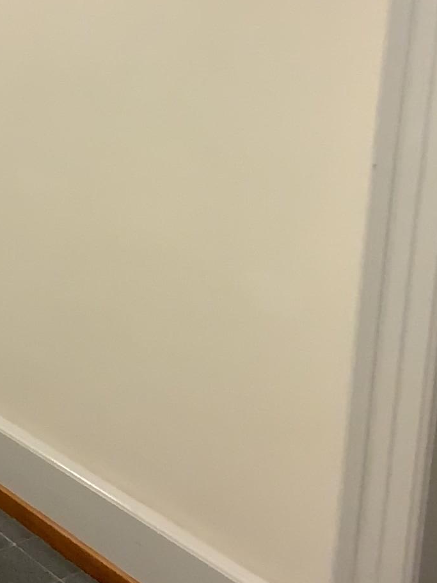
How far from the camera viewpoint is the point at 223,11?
2.07 metres

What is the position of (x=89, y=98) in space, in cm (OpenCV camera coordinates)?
(-31, -47, 242)

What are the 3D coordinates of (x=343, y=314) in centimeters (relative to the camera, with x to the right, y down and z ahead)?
(24, 4, 199)

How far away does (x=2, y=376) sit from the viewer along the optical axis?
9.50ft

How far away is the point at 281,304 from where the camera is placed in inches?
81.9

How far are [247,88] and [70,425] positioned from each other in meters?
1.09

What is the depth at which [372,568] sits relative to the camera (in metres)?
1.98

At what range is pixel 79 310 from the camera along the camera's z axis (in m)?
2.58

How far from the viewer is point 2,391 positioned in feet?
9.56

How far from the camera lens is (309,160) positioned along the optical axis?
6.48 feet

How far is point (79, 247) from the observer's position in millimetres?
2538

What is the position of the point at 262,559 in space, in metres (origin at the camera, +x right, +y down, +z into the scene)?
(0.09, 0.56, 2.23)

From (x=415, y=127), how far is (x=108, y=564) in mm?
1382

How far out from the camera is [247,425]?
2.21 m
